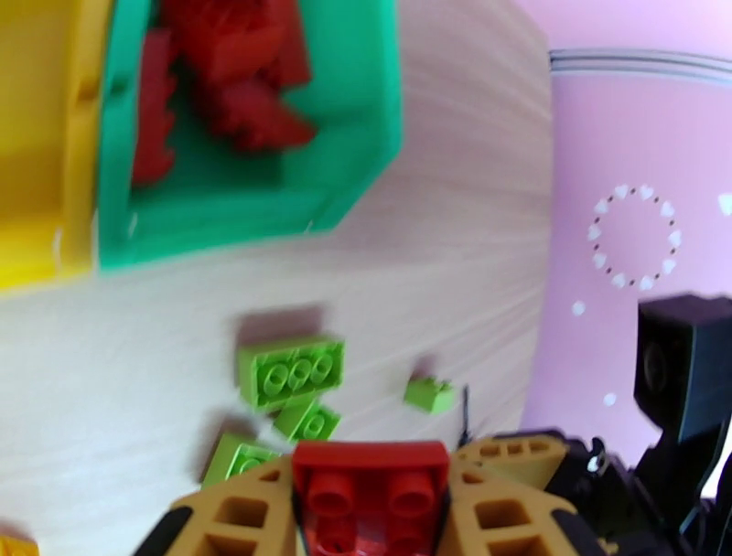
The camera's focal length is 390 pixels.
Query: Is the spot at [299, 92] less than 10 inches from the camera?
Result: yes
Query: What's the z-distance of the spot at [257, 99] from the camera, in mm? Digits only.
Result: 149
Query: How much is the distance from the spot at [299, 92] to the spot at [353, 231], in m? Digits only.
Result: 0.100
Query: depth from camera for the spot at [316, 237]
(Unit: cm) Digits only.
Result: 23.0
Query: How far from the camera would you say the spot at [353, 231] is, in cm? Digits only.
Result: 25.0
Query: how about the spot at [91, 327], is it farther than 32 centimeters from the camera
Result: no
